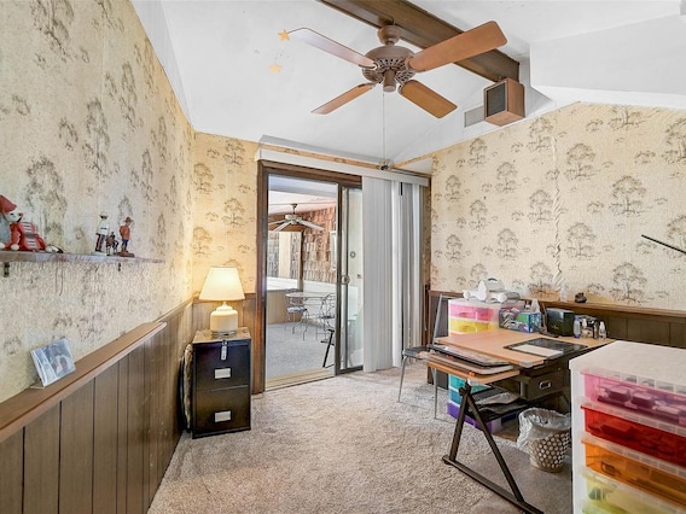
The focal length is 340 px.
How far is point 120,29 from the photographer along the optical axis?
1.31m

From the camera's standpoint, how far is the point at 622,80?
6.60 feet

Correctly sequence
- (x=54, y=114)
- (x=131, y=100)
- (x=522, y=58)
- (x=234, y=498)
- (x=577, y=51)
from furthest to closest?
(x=522, y=58), (x=577, y=51), (x=234, y=498), (x=131, y=100), (x=54, y=114)

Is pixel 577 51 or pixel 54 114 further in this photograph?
pixel 577 51

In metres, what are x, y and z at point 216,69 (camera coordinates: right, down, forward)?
(-0.91, -1.36, 2.51)

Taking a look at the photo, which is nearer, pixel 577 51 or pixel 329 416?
pixel 577 51

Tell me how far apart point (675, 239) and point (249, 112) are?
10.6ft

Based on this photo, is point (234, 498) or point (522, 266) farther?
point (522, 266)

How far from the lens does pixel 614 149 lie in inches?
89.1

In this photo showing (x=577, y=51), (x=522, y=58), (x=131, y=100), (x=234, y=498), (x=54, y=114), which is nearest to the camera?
(x=54, y=114)

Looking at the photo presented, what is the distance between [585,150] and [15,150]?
303 centimetres

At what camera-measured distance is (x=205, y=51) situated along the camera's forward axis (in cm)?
234

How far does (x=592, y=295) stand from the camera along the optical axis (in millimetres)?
2390

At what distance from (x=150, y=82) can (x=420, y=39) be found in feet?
5.39

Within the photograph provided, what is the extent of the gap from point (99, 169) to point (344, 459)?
2.02 meters

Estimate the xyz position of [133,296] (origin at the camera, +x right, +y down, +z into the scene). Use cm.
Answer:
(-89, 17, 150)

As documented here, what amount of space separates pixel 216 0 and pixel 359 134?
6.02 feet

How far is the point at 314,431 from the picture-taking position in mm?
2515

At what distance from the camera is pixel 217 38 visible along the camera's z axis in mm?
2252

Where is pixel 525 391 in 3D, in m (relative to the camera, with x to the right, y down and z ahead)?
(0.96, 0.70, 1.73)

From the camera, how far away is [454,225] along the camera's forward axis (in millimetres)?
3402

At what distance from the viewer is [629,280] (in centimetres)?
220

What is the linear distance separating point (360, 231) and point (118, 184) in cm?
278
